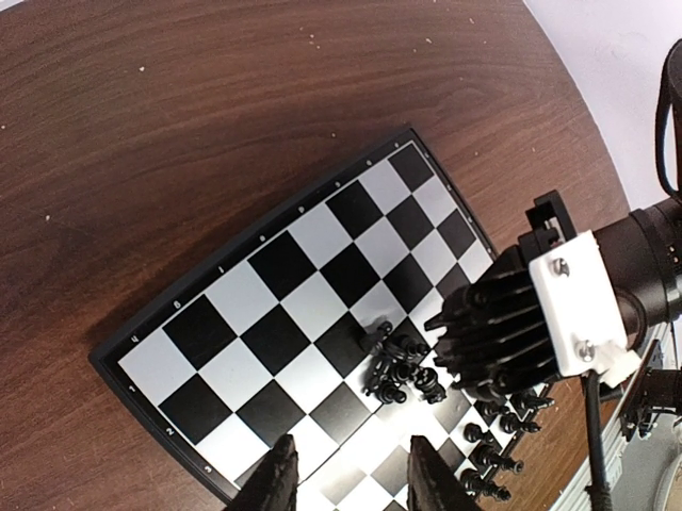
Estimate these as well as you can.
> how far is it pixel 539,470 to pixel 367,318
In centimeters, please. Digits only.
28.1
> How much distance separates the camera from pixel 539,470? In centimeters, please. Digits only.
31.0
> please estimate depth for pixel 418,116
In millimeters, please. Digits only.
298
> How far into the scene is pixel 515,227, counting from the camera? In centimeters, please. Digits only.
33.0
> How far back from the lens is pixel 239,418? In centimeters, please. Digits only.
18.8
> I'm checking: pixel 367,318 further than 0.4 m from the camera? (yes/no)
No
